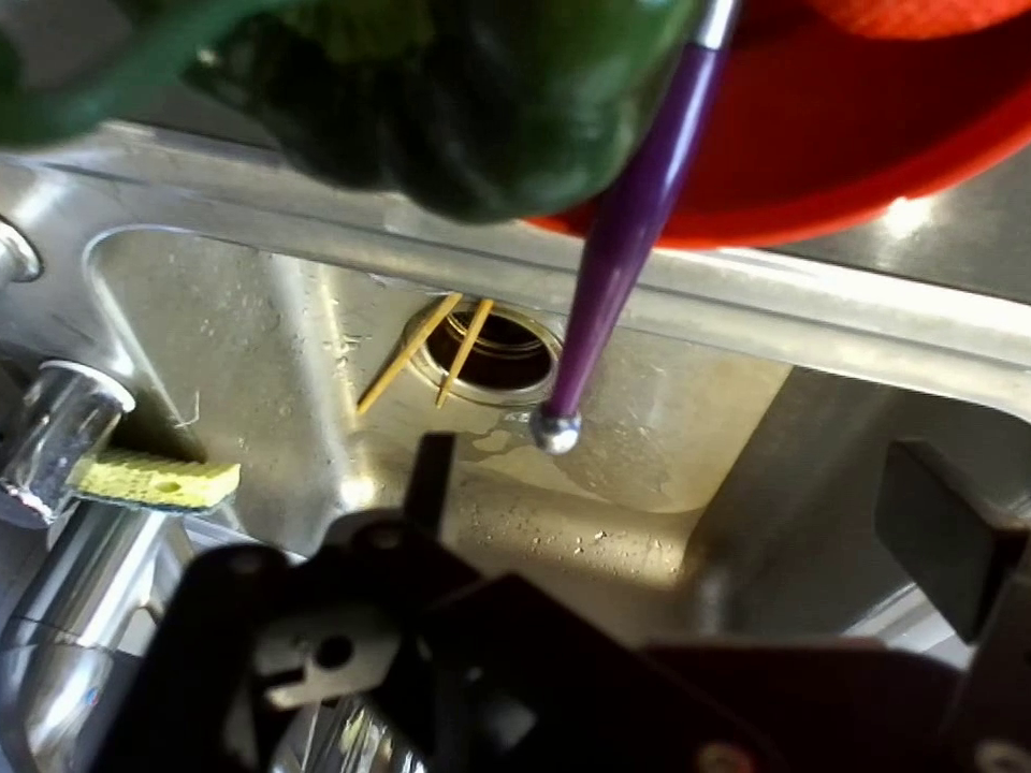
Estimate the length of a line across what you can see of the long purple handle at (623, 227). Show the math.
Actual size ≈ 1.2 cm
Edges: (596, 215), (654, 242)
Apparent size = √((654 - 596)² + (242 - 215)²) = 64 px
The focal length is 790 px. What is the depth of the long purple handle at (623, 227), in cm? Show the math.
Distance = focal length · actual size / apparent size = 790 · 1.2 / 64 = 14.8 cm
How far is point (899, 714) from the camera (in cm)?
8.6
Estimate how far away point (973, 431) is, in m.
0.327
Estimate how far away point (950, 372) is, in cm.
24.3
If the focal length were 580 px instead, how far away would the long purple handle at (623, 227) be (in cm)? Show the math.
Distance = focal length · actual size / apparent size = 580 · 1.2 / 64 = 10.9 cm
